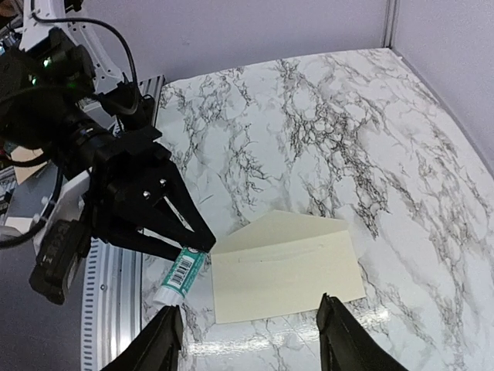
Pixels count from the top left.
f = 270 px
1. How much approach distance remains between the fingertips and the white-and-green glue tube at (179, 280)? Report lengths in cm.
Looks like 6.8 cm.
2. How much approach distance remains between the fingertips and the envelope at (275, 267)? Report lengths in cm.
Looks like 22.6 cm.
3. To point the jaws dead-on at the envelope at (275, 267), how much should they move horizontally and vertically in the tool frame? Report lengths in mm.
To line the gripper up with the envelope at (275, 267) in its own frame, it should move 51 mm to the right and 190 mm down.
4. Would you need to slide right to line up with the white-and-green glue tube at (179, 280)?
no
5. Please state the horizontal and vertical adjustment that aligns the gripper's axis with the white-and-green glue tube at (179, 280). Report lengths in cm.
You'd move 4.4 cm to the left and 5.1 cm down.
